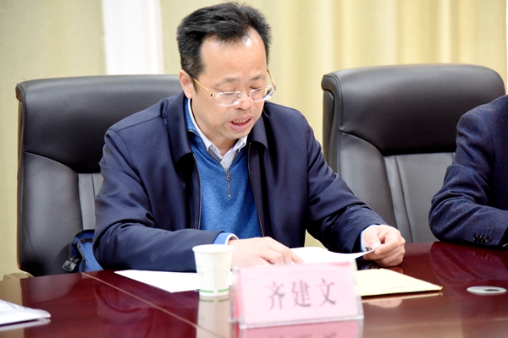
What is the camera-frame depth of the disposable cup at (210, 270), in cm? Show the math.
Edges: (212, 244), (212, 296)
Physical size across the line of sight ≈ 9.4 cm
Apparent size = 296 - 244 = 52 px
Focal length ≈ 1550 px
Distance from the camera = focal length × physical size / apparent size = 1550 × 9.4 / 52 = 280.2 cm
